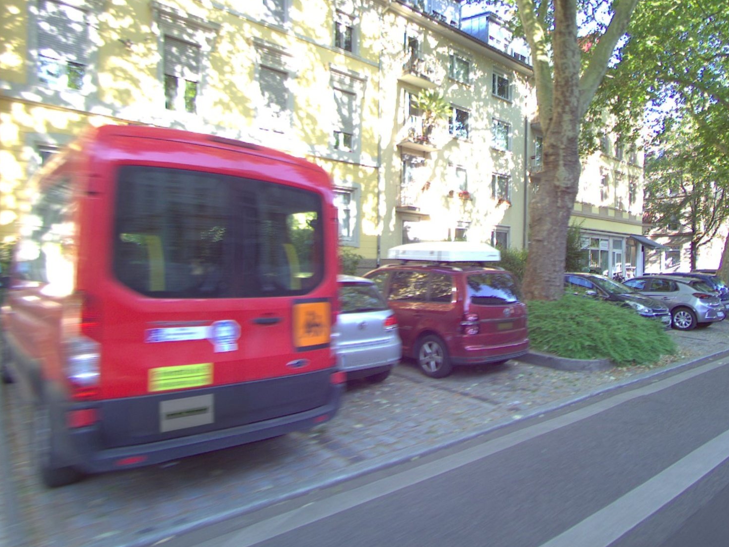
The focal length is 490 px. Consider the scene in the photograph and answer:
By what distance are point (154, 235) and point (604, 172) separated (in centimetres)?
3568

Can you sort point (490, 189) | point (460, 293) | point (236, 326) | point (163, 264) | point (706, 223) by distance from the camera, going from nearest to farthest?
point (163, 264)
point (236, 326)
point (460, 293)
point (490, 189)
point (706, 223)

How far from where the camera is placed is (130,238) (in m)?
3.36

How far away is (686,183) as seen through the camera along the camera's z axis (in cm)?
4342

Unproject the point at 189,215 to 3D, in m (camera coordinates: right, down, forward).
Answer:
(-1.14, -0.36, 3.32)

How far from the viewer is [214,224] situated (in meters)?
3.45

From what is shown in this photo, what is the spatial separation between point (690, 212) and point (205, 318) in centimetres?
5492

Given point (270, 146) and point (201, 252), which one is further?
point (270, 146)

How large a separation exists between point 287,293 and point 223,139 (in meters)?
1.18

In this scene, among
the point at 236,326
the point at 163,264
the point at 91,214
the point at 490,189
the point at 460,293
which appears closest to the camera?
the point at 91,214

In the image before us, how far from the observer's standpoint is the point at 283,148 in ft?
12.9

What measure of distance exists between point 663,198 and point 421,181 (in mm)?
32631

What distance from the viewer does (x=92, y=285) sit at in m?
3.06

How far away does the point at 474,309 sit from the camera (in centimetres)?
687

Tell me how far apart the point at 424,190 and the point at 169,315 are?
20.0 metres

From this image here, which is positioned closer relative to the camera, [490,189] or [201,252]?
[201,252]

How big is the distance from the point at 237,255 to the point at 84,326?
1.01 metres

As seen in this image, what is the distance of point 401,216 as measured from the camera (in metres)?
21.6

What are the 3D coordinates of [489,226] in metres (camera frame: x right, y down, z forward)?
(6.64, -2.39, 25.42)

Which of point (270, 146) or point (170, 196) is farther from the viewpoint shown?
point (270, 146)

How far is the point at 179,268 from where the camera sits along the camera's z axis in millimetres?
3294

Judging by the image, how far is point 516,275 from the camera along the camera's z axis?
7.67 meters

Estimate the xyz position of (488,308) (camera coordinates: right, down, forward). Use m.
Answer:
(1.79, 0.48, 6.94)
